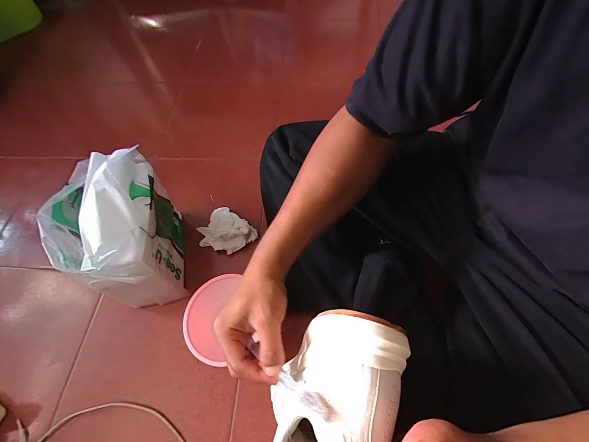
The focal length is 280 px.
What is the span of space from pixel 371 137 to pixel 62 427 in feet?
2.108

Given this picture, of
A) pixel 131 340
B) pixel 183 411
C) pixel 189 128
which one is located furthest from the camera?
pixel 189 128

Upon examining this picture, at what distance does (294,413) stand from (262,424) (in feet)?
0.823

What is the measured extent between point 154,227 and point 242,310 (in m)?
0.265

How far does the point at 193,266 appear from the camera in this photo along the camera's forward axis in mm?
569

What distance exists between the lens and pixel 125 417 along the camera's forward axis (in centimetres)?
46.0

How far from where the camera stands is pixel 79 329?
0.529 meters

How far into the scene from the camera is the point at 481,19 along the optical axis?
0.201m

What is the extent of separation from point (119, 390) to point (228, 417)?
0.635ft

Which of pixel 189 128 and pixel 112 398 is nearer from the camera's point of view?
pixel 112 398

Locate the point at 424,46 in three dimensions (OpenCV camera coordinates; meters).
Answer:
(0.109, -0.147, 0.239)

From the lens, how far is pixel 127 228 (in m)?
0.391

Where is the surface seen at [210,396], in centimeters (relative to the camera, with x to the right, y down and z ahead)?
(-13.8, 28.9, 46.7)

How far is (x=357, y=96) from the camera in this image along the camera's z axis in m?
0.303

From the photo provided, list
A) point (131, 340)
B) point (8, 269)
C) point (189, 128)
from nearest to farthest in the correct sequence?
point (131, 340) → point (8, 269) → point (189, 128)

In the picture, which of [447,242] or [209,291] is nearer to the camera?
[447,242]

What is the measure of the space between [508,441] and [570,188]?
0.205m

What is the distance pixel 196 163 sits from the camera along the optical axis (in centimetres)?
72.9

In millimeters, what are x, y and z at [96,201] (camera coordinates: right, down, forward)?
(-268, -26, 384)

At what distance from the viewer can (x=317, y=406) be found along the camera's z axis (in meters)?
0.208

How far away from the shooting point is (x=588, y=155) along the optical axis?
21.5 cm

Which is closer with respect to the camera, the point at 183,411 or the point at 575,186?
the point at 575,186

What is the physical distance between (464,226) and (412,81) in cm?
23.2
